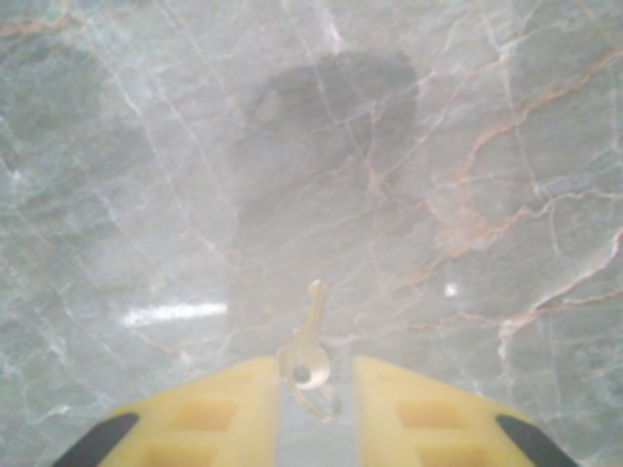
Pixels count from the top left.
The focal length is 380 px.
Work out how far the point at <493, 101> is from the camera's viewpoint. 0.077 m
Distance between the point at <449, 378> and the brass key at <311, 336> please 0.037 m
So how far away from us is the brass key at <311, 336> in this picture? 0.094 m
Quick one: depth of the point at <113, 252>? 0.092 m
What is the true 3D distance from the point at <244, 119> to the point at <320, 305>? 0.046 m
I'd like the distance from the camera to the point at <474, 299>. 0.090 m
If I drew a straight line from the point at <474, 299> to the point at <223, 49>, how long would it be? 0.079 m
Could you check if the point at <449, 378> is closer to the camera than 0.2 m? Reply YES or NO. YES
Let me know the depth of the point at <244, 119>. 0.081 m
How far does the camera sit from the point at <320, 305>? 0.092 m
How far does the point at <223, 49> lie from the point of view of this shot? 0.077 m
